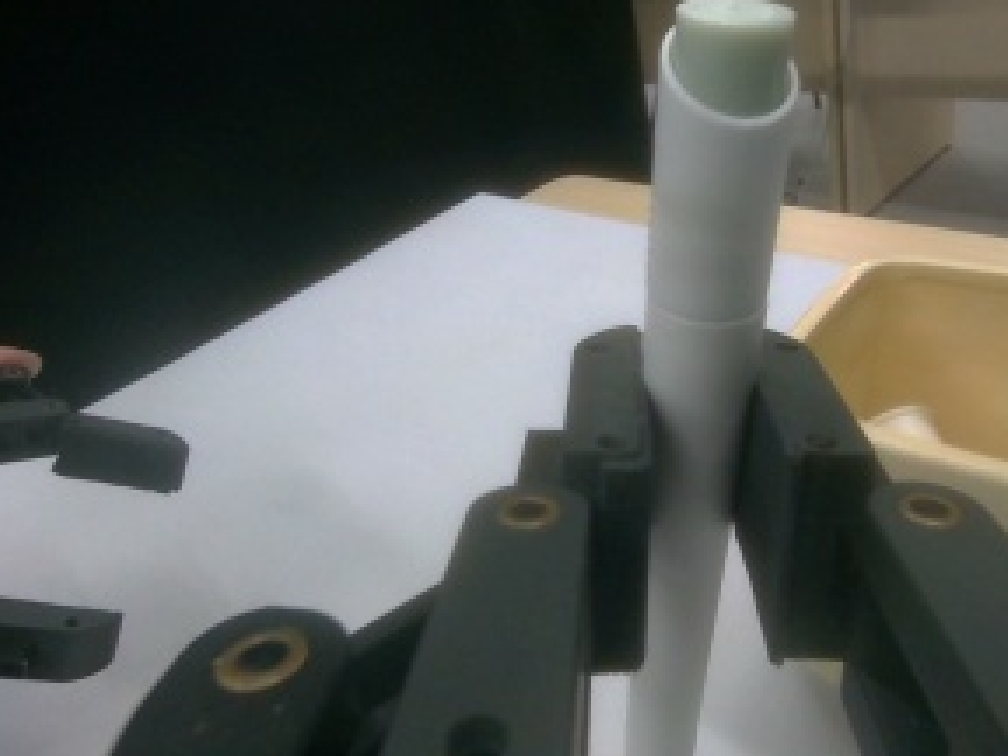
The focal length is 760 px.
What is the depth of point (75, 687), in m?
0.29
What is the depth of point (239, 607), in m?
0.31
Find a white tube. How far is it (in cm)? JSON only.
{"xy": [726, 71], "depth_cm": 6.7}
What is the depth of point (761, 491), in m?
0.08
